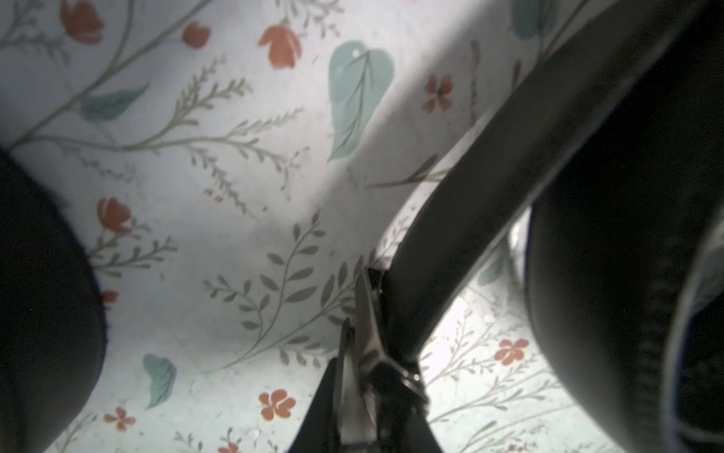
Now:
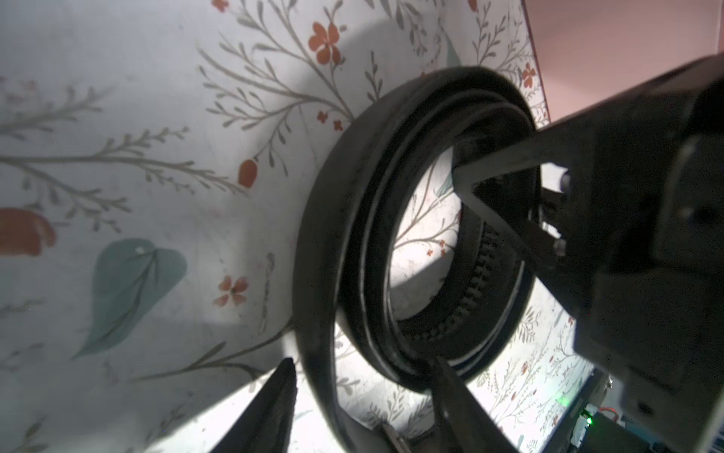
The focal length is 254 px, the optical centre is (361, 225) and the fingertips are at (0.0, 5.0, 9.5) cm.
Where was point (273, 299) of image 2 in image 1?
[482, 102]
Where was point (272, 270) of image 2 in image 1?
[478, 64]
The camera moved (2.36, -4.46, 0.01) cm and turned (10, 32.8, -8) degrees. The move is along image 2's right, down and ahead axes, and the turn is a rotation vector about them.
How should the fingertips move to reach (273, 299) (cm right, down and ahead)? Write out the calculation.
Match in image 1: (482, 102)
Lens distortion: small, but non-square pixels can throw off triangulation
Depth by eye ≈ 9.5 cm
Right of the camera ≈ -3.3 cm
Down from the camera ≈ 2.6 cm
From the fingertips = (right, down, depth) - fingertips = (-3.3, 2.6, 9.5) - (0.0, 5.0, 9.5) = (-3.3, -2.4, 0.0) cm
Between the fingers? no
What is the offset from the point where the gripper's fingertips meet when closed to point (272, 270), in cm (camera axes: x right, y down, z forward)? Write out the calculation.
Match in image 1: (478, 64)
Lens distortion: small, but non-square pixels can throw off triangulation
Depth by eye ≈ 9.3 cm
Right of the camera ≈ -3.3 cm
Down from the camera ≈ 1.5 cm
From the fingertips = (right, down, depth) - fingertips = (-3.3, 1.5, 9.3) - (0.0, 5.0, 9.5) = (-3.3, -3.5, -0.2) cm
Between the fingers? no
